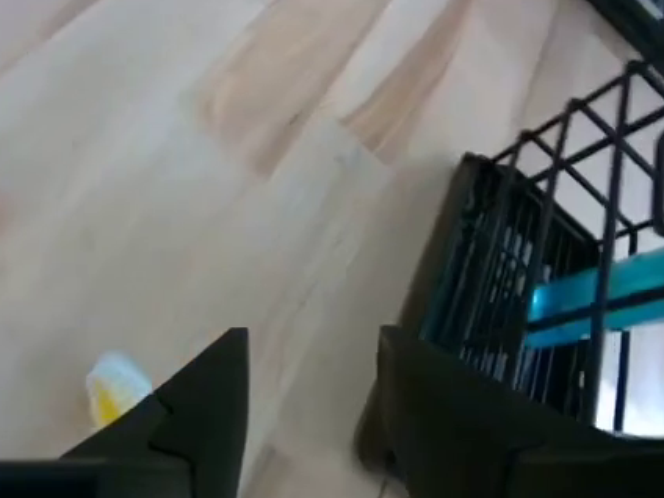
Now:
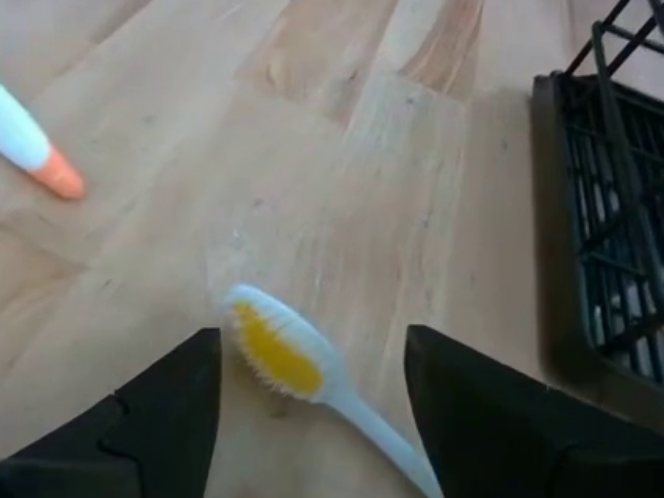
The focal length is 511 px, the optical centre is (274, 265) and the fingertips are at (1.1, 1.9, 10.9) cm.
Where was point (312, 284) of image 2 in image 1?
[180, 351]
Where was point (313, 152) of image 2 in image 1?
[226, 206]
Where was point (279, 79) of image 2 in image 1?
[219, 112]
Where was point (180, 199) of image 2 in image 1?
[86, 243]
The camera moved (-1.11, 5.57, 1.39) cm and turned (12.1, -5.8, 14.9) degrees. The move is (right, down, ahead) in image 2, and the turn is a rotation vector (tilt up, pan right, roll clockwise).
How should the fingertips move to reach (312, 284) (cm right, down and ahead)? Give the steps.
Same point in image 1: (180, 351)
Lens distortion: small
Without the rotation = (180, 351) rotated by (-12.1, 5.8, -14.9) degrees = (269, 481)
Parallax in y = 481 − 284 = 197 px
Pixels from centre = 481 − 265 = 216 px
Depth = (focal length × move down − pixels from centre × move ahead) / parallax = (511 × 5.57 − 216 × 1.39) / 197 = (2846.27 − 300.24) / 197 = 2546.03 / 197 = 12.9 cm
Right of the camera = (x − centre x) × depth / focal length = (312 − 274) × 12.9 / 511 = 1.0 cm
Down from the camera = (y − centre y) × depth / focal length = (284 − 265) × 12.9 / 511 = 0.5 cm
Offset = (right, down, depth) − fingertips = (1.0, 0.5, 12.9) − (1.1, 1.9, 10.9) = (-0.1, -1.4, 2.0) cm
Is that point where the fingertips would close? no
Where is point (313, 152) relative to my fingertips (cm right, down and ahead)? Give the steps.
Same point in image 1: (226, 206)
Lens distortion: small
Without the rotation = (226, 206) rotated by (-12.1, 5.8, -14.9) degrees = (278, 321)
Parallax in y = 321 − 152 = 169 px
Pixels from centre = 321 − 265 = 56 px
Depth = (focal length × move down − pixels from centre × move ahead) / parallax = (511 × 5.57 − 56 × 1.39) / 169 = (2846.27 − 77.84) / 169 = 2768.43 / 169 = 16.4 cm
Right of the camera = (x − centre x) × depth / focal length = (313 − 274) × 16.4 / 511 = 1.3 cm
Down from the camera = (y − centre y) × depth / focal length = (152 − 265) × 16.4 / 511 = -3.6 cm
Offset = (right, down, depth) − fingertips = (1.3, -3.6, 16.4) − (1.1, 1.9, 10.9) = (0.2, -5.5, 5.5) cm
Is that point where the fingertips would close? no
